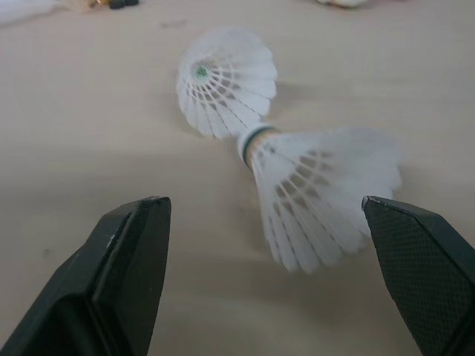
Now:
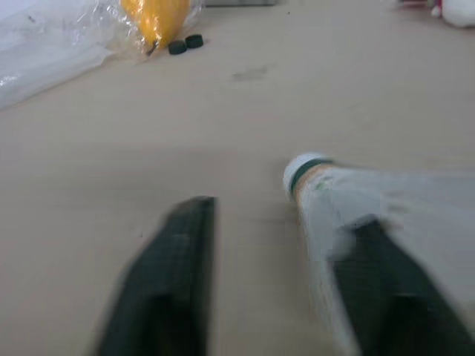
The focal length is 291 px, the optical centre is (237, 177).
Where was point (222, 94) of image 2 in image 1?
[150, 37]
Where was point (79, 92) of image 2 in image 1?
[26, 34]
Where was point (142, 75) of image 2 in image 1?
[85, 23]
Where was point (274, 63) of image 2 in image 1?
[195, 18]
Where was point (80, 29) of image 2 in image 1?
out of view
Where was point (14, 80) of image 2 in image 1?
out of view
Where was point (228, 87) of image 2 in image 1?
[156, 33]
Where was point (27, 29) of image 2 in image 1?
out of view
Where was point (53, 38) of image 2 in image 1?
out of view
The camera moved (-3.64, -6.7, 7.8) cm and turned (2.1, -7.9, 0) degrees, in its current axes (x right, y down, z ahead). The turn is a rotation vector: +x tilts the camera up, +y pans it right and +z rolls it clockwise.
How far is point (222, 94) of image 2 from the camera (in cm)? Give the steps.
Same point in image 1: (150, 37)
Lens distortion: small
Without the rotation = (150, 37) rotated by (-2.1, 7.9, 0) degrees = (193, 54)
Parallax in y = 54 - 94 = -40 px
Pixels from centre = 54 - 177 = -123 px
Depth = (focal length * move down - pixels from centre * move ahead) / parallax = (291 * (-6.7) - (-123) * 7.8) / (-40) = (-1949.7 - (-959.4)) / (-40) = -990.3 / (-40) = 24.8 cm
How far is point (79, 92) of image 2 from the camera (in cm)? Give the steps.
Same point in image 1: (26, 34)
Lens distortion: small
Without the rotation = (26, 34) rotated by (-2.1, 7.9, 0) degrees = (85, 58)
Parallax in y = 58 - 92 = -34 px
Pixels from centre = 58 - 177 = -119 px
Depth = (focal length * move down - pixels from centre * move ahead) / parallax = (291 * (-6.7) - (-119) * 7.8) / (-34) = (-1949.7 - (-928.2)) / (-34) = -1021.5 / (-34) = 30.0 cm
